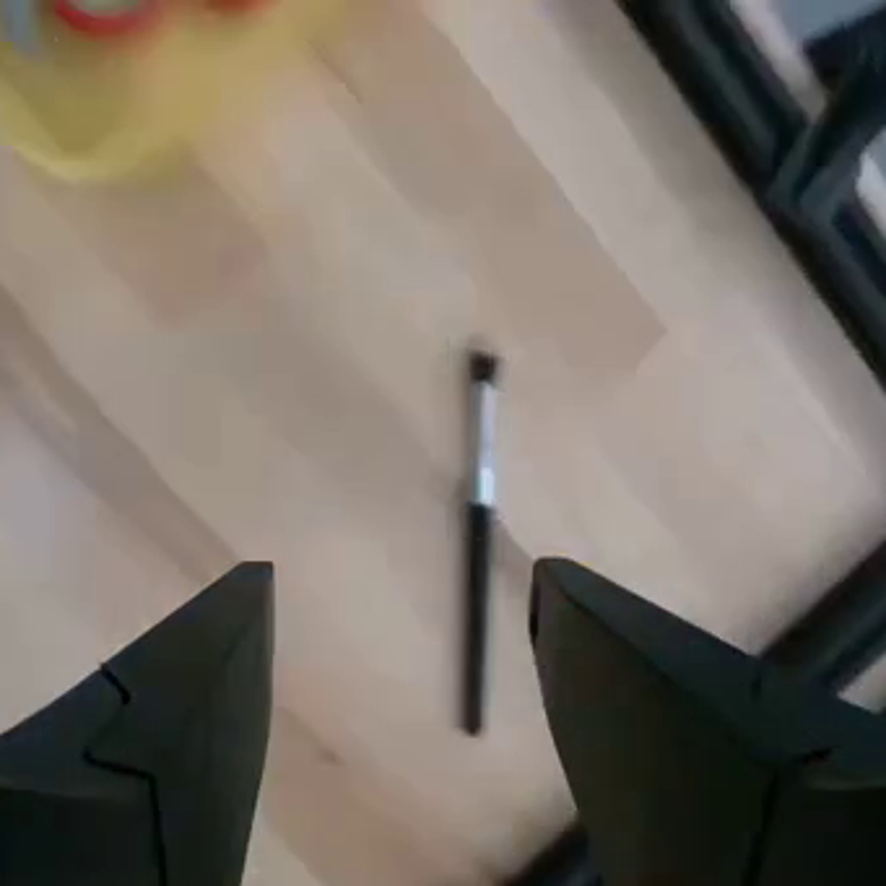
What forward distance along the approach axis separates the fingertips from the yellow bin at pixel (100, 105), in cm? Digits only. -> 18.9
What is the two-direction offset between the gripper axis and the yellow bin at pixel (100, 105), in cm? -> 8.6 to the left, 6.9 up
